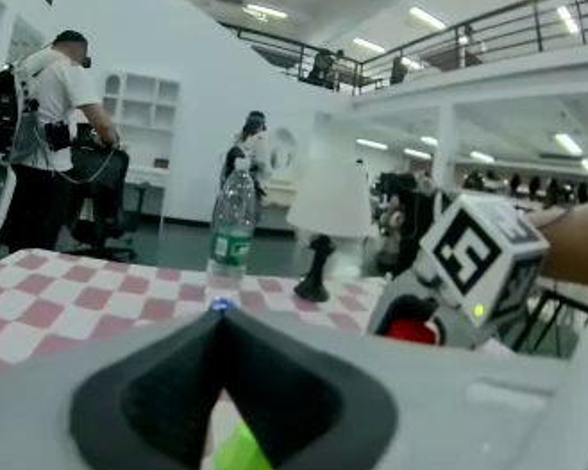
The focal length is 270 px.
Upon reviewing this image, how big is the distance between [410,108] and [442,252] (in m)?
4.49

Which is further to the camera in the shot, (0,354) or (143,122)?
(143,122)

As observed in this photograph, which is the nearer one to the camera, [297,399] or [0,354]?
[297,399]

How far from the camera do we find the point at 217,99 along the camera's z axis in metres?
2.78

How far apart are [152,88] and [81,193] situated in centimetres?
174.1

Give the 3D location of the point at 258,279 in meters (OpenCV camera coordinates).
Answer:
(-0.095, 0.125, 0.755)

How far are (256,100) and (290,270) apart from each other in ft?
6.73

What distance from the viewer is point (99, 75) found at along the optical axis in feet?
6.80

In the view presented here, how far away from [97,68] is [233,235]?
9.992 feet

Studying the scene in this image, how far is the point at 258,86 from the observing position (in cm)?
298.8

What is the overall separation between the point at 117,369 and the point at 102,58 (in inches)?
134.08

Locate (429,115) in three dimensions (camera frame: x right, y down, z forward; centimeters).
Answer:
(232.4, -183.8, 417.5)

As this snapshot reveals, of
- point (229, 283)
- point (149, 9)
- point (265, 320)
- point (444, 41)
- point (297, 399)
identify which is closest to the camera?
point (297, 399)

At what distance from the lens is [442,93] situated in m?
3.37

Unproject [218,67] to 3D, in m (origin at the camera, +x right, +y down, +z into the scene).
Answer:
(-0.793, -1.963, 2.670)

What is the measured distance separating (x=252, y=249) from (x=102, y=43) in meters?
2.94

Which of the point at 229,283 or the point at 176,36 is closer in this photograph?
the point at 229,283

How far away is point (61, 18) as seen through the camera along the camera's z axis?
1.65 m

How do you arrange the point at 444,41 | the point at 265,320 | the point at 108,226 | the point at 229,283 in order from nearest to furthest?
the point at 265,320, the point at 229,283, the point at 108,226, the point at 444,41

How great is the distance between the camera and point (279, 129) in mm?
3290

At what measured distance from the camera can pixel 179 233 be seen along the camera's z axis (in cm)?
286.1

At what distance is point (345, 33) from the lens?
16.784 ft

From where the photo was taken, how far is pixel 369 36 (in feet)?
19.34
